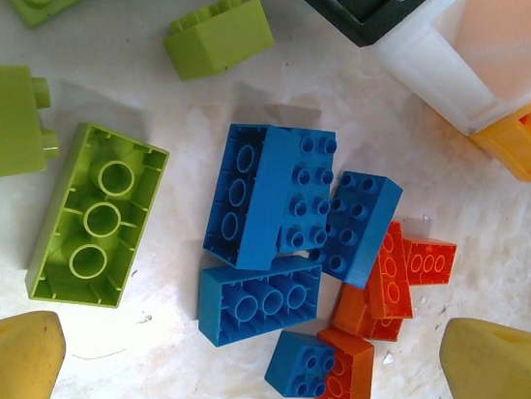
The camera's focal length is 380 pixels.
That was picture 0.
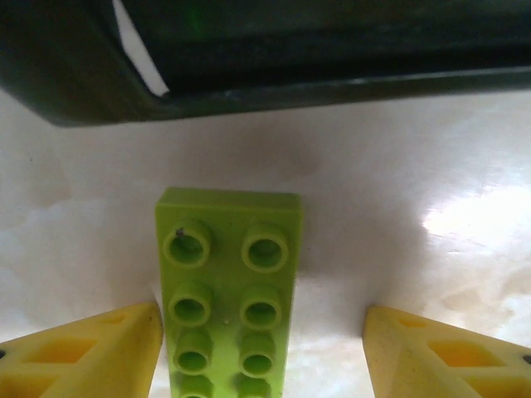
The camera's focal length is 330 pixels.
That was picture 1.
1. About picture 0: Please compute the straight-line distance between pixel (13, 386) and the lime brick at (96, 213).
75 millimeters
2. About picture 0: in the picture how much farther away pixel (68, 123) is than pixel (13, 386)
69 millimeters
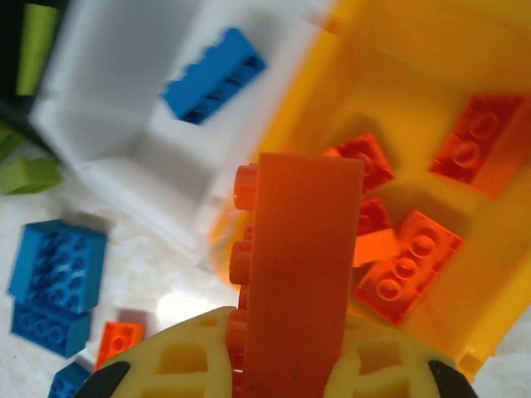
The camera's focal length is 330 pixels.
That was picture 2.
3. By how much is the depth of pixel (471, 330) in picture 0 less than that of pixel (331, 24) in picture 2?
44 millimeters
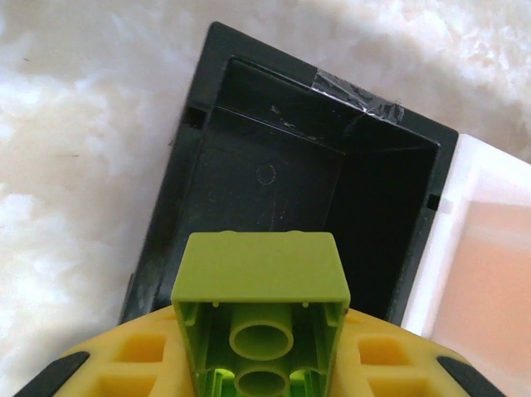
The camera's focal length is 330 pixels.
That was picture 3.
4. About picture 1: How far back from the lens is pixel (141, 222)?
80 millimeters
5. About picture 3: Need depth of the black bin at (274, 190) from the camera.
205 millimeters
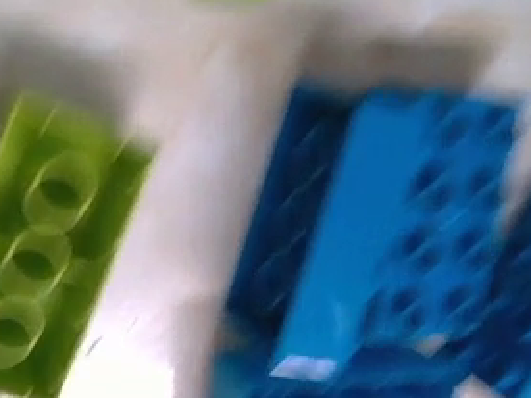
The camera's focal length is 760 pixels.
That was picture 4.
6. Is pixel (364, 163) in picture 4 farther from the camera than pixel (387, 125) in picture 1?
yes
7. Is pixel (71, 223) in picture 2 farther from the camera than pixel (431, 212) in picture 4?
yes
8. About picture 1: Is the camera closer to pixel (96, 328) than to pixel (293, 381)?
yes
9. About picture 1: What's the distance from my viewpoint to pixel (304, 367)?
100 millimeters
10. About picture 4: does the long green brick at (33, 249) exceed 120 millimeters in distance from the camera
yes
